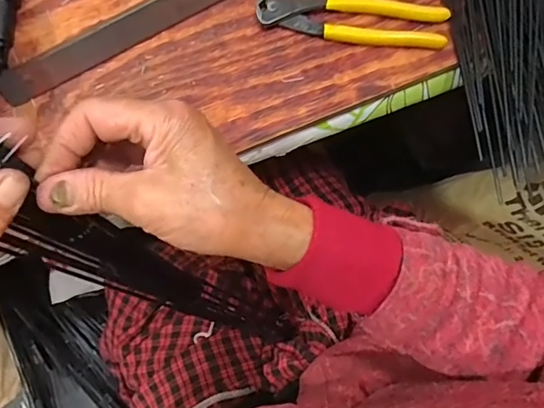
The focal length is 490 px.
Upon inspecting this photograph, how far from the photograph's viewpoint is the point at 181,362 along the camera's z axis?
1.818 ft

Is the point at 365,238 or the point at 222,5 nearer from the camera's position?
the point at 365,238

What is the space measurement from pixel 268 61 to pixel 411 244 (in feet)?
0.741

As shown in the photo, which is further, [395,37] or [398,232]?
[395,37]

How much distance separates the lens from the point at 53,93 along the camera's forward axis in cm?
43.2

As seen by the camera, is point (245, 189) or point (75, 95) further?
point (75, 95)

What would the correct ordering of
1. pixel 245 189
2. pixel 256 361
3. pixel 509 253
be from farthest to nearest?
1. pixel 509 253
2. pixel 256 361
3. pixel 245 189

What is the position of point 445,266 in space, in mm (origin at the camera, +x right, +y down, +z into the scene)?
(100, 36, 280)

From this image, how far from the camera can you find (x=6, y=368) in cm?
111.4

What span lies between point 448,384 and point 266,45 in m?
0.307

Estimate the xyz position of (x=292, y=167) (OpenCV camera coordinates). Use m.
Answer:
(0.027, -0.049, 0.645)

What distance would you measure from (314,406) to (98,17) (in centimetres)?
38.7

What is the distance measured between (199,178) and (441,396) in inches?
7.42

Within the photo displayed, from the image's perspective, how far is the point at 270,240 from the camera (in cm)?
25.2

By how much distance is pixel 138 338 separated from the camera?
57.6 centimetres

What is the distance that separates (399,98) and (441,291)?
0.738 feet

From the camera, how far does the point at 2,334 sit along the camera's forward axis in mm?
1100

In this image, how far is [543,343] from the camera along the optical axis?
0.277 m

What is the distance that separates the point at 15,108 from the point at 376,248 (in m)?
0.346

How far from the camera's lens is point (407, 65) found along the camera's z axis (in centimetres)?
42.3

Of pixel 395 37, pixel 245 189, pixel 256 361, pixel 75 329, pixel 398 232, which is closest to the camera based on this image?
pixel 245 189

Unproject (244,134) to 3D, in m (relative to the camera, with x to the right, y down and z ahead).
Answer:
(-0.024, -0.059, 0.417)

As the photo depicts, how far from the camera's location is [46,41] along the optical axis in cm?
44.1
